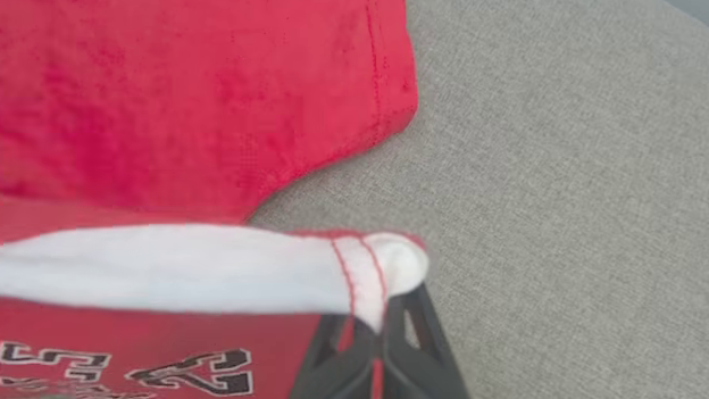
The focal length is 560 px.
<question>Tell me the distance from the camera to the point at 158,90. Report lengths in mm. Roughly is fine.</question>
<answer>231 mm.</answer>
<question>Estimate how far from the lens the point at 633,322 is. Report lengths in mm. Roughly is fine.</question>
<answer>228 mm.</answer>
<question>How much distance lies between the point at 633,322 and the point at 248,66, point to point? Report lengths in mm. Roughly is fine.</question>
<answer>194 mm.</answer>
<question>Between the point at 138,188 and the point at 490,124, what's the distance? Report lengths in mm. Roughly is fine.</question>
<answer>153 mm.</answer>
